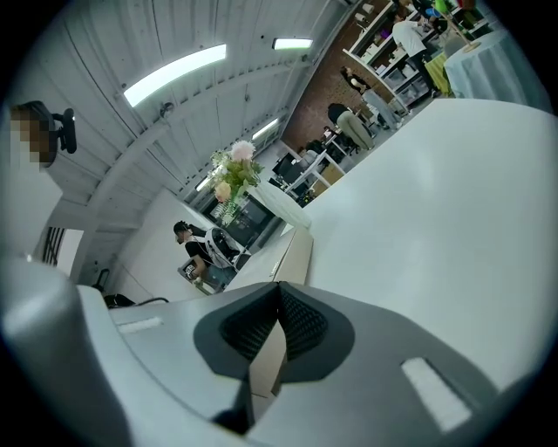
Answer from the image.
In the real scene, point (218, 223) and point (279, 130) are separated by 453 cm, point to point.
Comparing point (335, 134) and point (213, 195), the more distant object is point (213, 195).
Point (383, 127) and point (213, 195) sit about 556 cm from each other.
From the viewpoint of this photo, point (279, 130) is 502 cm away.
